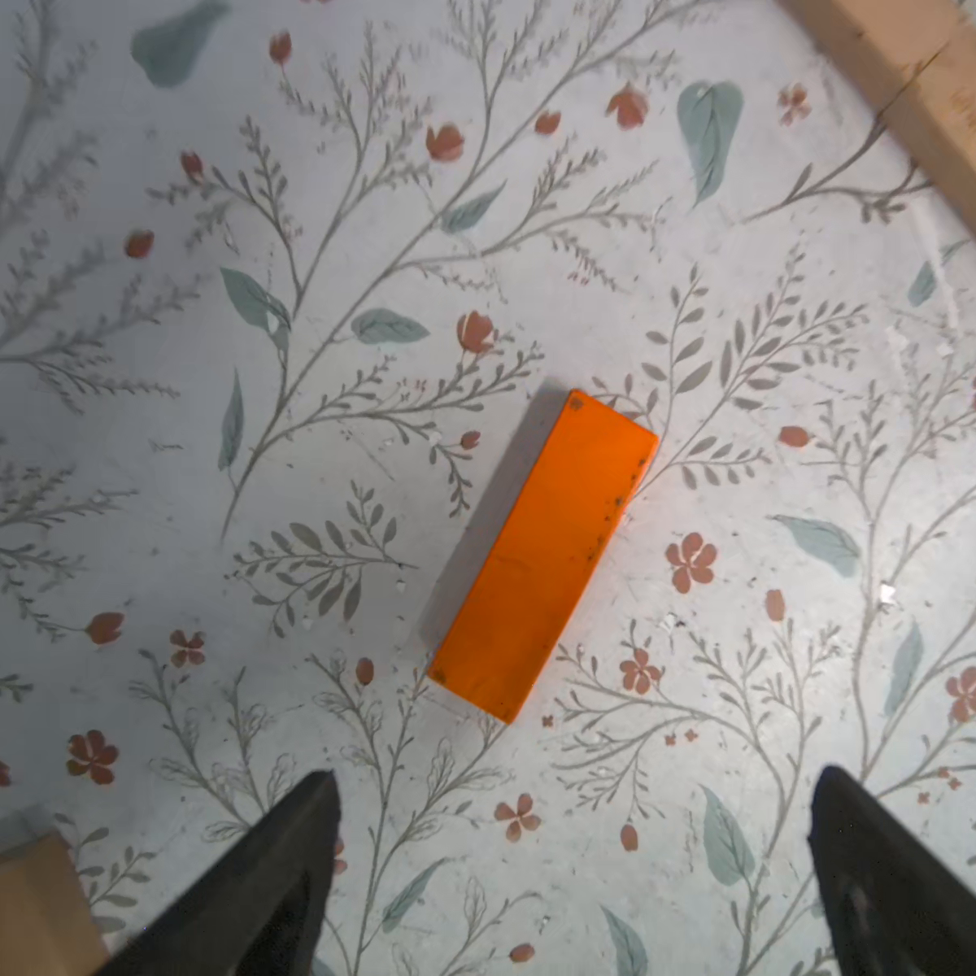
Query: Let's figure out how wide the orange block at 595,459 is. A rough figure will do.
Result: 28 millimeters.
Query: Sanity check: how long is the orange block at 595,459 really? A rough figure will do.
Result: 87 millimeters.
